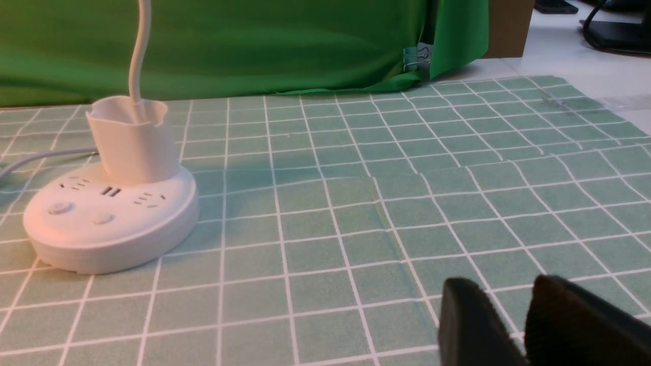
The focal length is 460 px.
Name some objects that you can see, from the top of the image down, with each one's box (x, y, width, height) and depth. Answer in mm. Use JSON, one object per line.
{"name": "green cloth", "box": [0, 0, 488, 107], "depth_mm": 586}
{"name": "brown cardboard box", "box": [483, 0, 52, 58], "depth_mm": 733}
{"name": "white plug", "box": [23, 0, 176, 274], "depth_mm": 361}
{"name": "black monitor stand", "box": [588, 1, 63, 52], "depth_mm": 793}
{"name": "green cloth", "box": [0, 76, 651, 290], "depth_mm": 388}
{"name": "white round power strip", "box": [23, 163, 176, 111], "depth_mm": 349}

